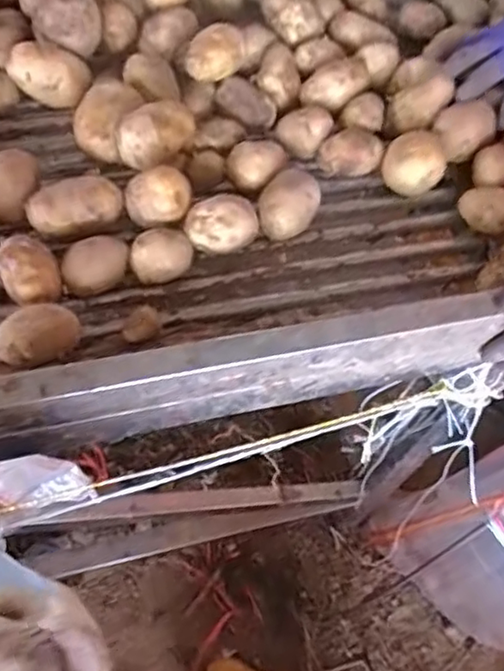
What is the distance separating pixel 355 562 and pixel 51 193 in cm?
88.9

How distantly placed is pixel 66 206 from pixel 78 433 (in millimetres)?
201

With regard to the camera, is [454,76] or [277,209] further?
[454,76]

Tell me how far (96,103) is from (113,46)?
132 millimetres

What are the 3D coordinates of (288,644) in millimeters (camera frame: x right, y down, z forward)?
(64, 550, 1113)

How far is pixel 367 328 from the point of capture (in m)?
0.51

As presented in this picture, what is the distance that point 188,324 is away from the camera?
0.56m

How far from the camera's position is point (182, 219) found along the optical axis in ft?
1.87

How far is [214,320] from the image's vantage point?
0.57m

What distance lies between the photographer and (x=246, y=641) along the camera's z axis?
3.677 ft

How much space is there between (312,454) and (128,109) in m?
0.82

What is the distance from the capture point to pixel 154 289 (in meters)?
0.57

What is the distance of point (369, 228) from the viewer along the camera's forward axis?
24.93 inches

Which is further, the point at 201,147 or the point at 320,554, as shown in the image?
the point at 320,554

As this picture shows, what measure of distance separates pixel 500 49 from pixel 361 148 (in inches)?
7.40

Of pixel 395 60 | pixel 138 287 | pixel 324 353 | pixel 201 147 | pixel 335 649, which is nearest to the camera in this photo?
pixel 324 353

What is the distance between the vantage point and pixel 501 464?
2.879ft

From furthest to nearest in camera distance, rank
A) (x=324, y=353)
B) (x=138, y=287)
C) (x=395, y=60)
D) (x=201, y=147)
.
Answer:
(x=395, y=60)
(x=201, y=147)
(x=138, y=287)
(x=324, y=353)

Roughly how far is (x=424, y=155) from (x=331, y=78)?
13.2cm

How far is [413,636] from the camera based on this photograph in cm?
113.8

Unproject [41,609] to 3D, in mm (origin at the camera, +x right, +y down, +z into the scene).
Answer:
(-112, 146, 334)

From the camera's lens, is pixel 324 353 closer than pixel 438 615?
Yes

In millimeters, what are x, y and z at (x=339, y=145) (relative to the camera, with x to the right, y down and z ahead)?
(85, -184, 619)
